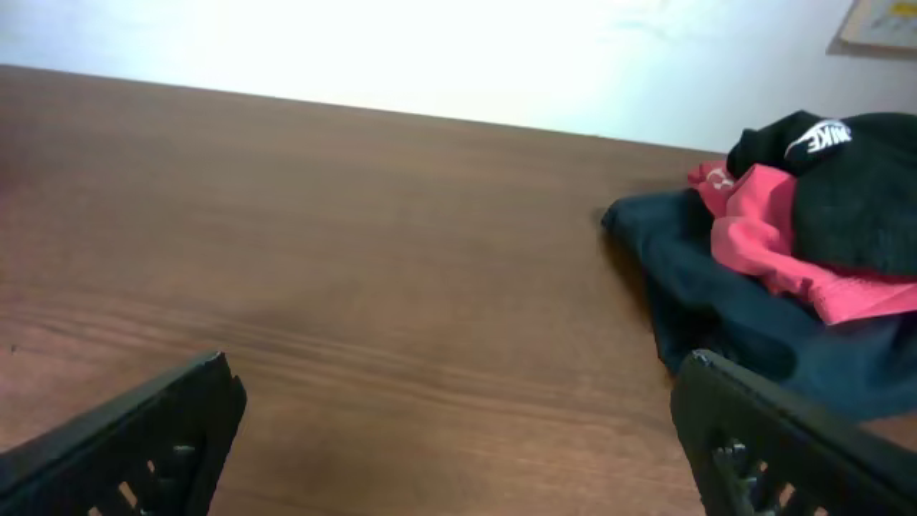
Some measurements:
How far does the hand have to reach forward to get level with the black garment near x=851, y=155 in millimeters? Roughly is fine. Answer in JSON.
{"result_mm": 225}
How far does the hand have to reach forward to get level with the small white logo near x=828, y=134 in millimeters? Roughly is fine. Answer in JSON.
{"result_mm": 248}
Could you tell me how far to the left or right the small white logo near x=828, y=134 is from the fingers in millimeters? Roughly is fine. Answer in JSON. Count right as positive.
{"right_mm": 252}
From the wrist camera, does the black garment near x=851, y=155 show up left or right of the gripper? Answer in JSON.
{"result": "right"}
